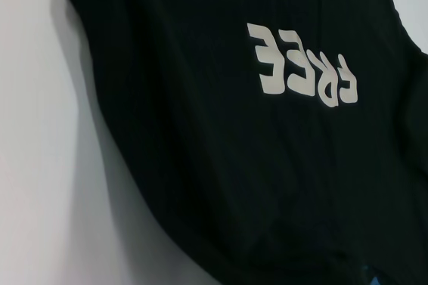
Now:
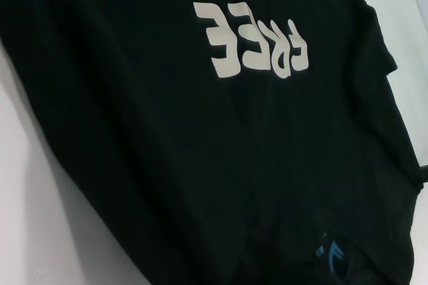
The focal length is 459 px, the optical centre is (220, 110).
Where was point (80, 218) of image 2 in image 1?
[156, 265]
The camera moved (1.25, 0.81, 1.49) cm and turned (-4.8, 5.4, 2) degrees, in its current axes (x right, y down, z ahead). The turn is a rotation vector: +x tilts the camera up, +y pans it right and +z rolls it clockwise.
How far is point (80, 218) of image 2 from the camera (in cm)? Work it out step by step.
In image 1: (156, 265)
Lens distortion: small
Corrected for the turn = (156, 265) rotated by (4.8, -5.4, -2) degrees = (118, 228)
Shift in x = 118 - 80 = 38 px
Pixels from centre = 118 - 220 = -102 px
Depth = (focal length * move right - pixels from centre * move ahead) / shift = (459 * 1.25 - (-102) * 1.49) / 38 = (573.75 - (-151.98)) / 38 = 725.73 / 38 = 19.1 cm
